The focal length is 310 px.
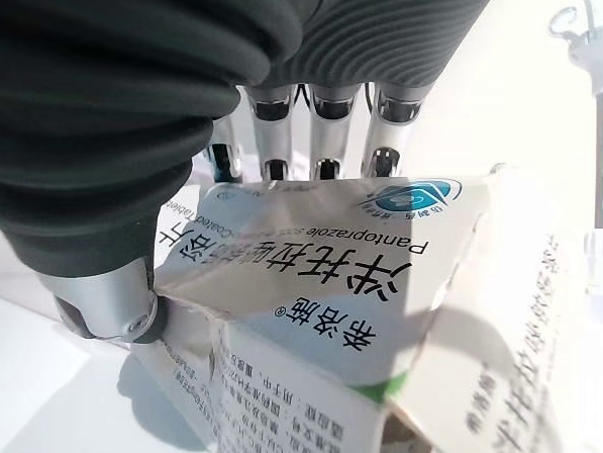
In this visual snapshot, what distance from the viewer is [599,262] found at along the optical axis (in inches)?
12.29

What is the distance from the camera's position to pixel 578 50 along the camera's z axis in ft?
1.137

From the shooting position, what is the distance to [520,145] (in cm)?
49.2

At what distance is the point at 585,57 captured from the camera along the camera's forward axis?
342mm
